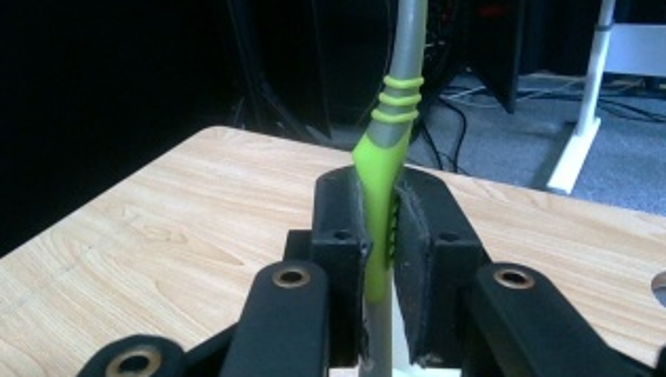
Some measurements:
Tell which is farther away: the surface at (184, 255) or the upright toothbrush seen at (380, 161).

The surface at (184, 255), I'd say.

Looking at this photo, is the surface at (357, 57) farther from the camera than the surface at (473, 24)? True or false?

false

depth check: the surface at (298, 24) vs the surface at (428, 316), which is farther

The surface at (298, 24) is farther.

